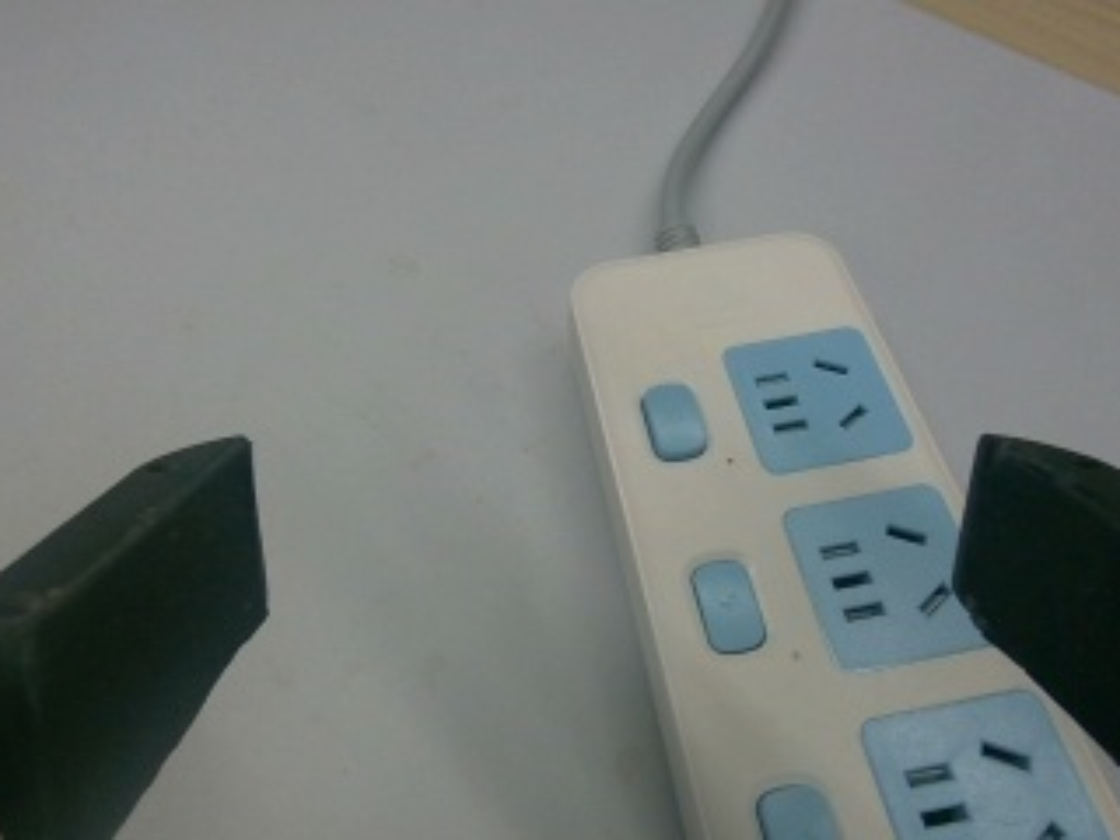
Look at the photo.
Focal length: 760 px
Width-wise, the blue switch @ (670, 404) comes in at 0.5 inches.
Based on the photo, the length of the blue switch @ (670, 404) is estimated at 0.7 inches.
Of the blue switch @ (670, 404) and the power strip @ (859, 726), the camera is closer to the power strip.
